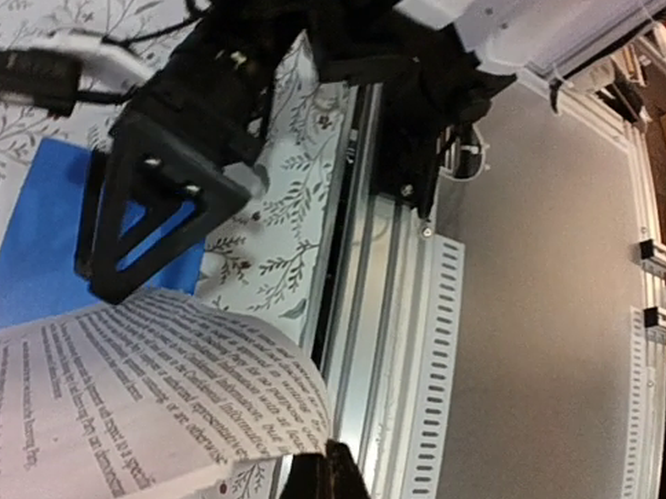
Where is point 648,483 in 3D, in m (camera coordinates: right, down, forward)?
(0.466, 0.353, 0.531)

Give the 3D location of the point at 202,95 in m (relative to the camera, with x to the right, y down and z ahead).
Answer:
(-0.064, -0.076, 0.217)

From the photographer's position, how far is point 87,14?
14.54 inches

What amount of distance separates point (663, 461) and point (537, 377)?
0.478 metres

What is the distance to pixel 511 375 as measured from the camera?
464 mm

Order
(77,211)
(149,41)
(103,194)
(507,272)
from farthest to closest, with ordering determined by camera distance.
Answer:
(507,272), (149,41), (77,211), (103,194)

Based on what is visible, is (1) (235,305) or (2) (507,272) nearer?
(1) (235,305)

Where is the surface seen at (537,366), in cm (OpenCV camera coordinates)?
(22.8, 13.3, 48.3)

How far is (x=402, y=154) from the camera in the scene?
459 millimetres

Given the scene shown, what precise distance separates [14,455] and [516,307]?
489mm

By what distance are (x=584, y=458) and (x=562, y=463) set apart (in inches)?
1.76

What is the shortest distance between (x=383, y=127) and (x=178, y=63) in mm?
276

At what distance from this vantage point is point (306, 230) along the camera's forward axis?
40.9 centimetres

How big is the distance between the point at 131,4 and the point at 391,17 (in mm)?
300

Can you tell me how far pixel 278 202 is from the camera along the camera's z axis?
406 mm

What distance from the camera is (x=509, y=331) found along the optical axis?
0.477 m

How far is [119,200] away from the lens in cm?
17.9

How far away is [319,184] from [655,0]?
0.504 metres

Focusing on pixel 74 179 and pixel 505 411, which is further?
pixel 505 411

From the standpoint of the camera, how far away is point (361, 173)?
0.448 meters

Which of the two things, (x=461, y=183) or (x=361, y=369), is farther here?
(x=461, y=183)

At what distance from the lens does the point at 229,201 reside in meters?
0.198

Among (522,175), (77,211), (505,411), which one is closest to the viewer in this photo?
(77,211)
